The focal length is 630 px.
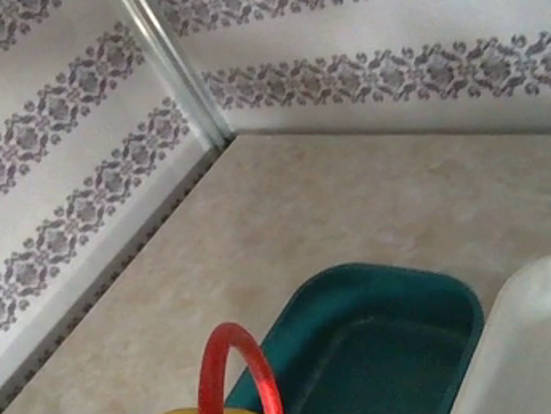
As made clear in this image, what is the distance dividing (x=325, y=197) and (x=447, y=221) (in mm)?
161

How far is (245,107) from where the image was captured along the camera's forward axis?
92.8 centimetres

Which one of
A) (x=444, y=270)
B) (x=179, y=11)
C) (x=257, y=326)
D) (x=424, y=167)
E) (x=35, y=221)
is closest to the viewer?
(x=444, y=270)

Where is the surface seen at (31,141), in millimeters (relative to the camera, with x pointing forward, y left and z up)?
(780, 315, 85)

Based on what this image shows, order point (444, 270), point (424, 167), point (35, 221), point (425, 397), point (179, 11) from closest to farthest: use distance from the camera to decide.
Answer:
point (425, 397)
point (444, 270)
point (424, 167)
point (35, 221)
point (179, 11)

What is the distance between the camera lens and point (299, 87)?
836 millimetres

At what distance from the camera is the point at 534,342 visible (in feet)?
1.558

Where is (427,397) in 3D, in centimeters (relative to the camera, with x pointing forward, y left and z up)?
(49.7, -11.5, -14.5)

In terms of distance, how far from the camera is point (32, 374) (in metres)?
0.807

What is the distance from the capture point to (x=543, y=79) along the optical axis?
641 millimetres

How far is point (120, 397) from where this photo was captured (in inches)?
25.48

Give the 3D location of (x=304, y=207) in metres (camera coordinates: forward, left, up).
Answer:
(0.751, -0.032, 0.000)

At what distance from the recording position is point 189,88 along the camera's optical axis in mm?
936

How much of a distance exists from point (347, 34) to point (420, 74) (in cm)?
9.4

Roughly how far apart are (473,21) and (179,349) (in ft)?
1.455

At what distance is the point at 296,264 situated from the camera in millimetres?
683

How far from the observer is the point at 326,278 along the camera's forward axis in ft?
1.809

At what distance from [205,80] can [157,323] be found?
39.0 centimetres

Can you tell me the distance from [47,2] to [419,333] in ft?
1.968

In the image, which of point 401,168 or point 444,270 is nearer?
point 444,270

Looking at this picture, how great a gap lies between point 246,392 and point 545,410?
0.701ft

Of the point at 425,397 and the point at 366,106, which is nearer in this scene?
the point at 425,397

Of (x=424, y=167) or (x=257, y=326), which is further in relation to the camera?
(x=424, y=167)
